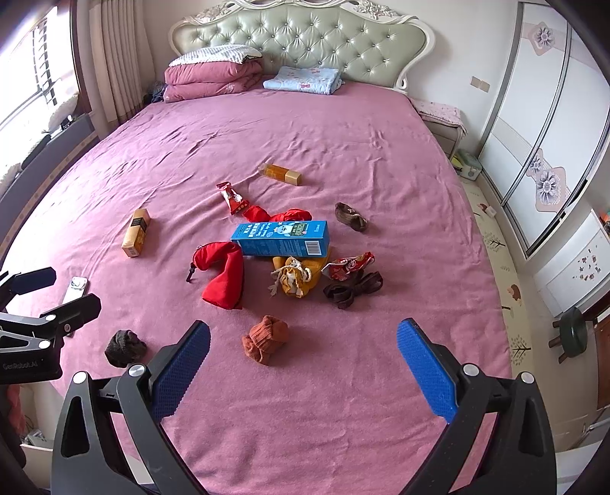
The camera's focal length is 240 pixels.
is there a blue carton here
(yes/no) yes
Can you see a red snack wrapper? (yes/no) yes
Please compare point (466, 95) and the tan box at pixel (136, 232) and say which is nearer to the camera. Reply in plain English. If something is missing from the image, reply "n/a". the tan box at pixel (136, 232)
